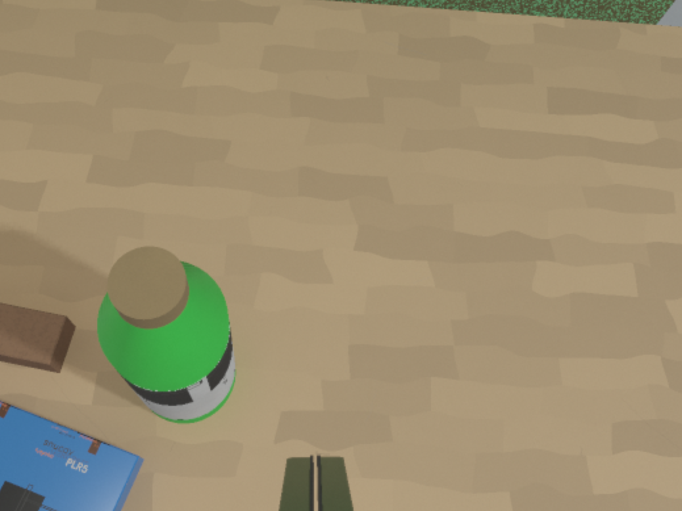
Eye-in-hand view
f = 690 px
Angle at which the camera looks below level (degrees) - 67 deg
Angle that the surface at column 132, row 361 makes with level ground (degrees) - 64 deg
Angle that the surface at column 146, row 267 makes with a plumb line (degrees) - 90 deg
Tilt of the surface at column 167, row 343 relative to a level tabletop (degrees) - 64 deg
